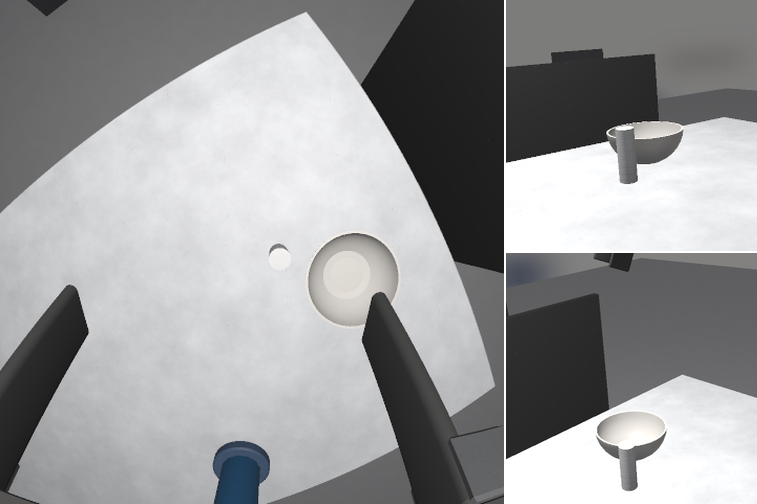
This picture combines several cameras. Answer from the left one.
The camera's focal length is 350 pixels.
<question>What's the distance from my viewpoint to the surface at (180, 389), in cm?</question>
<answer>47.8 cm</answer>
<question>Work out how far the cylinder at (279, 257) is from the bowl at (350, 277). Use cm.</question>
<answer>12.4 cm</answer>
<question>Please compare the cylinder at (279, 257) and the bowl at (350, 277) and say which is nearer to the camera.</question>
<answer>The cylinder</answer>
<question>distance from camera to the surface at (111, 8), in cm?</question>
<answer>107.3 cm</answer>
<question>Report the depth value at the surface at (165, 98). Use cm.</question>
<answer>44.1 cm</answer>
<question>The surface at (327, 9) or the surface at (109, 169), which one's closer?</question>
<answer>The surface at (109, 169)</answer>
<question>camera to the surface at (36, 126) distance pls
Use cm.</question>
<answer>113.4 cm</answer>
